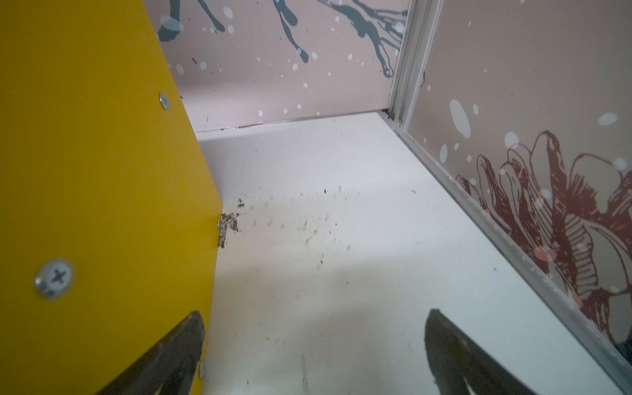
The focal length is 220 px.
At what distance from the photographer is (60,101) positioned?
0.080 m

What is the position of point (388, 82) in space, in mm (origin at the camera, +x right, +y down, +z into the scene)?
(151, -218, 460)

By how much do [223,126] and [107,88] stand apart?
36.3cm

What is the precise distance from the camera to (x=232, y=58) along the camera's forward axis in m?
0.383

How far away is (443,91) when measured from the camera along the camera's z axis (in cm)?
37.6

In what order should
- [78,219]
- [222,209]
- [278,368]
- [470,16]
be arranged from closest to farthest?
[78,219]
[278,368]
[222,209]
[470,16]

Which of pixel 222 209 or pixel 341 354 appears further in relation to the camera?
pixel 222 209

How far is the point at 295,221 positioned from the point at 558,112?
0.971 feet

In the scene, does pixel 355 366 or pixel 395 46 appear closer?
pixel 355 366

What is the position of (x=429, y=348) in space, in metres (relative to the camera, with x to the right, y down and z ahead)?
(0.047, 0.059, 0.091)

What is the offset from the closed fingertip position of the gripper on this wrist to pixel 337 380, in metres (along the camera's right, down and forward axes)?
(0.018, 0.078, 0.069)

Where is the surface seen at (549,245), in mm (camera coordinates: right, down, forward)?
(269, 55, 254)

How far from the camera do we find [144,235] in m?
0.118

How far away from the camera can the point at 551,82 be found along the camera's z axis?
22.9 cm

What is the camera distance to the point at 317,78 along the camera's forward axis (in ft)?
1.412

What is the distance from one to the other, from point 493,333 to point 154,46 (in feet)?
1.104

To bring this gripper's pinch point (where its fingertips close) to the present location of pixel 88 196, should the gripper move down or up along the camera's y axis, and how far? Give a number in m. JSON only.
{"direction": "up", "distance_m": 0.050}

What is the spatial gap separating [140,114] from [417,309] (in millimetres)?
247

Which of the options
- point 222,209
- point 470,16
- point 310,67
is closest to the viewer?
point 222,209

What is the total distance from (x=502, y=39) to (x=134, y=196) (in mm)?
399

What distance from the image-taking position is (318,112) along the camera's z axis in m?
0.474

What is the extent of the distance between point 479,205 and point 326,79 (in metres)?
0.336

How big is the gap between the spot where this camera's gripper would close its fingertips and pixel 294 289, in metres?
0.119

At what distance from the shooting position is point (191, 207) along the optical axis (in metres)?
0.183

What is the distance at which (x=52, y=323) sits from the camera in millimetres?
66

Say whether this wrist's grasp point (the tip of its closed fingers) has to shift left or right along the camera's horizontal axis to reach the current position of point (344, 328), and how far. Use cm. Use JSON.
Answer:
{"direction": "right", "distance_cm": 2.5}

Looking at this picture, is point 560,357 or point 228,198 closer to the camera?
point 560,357
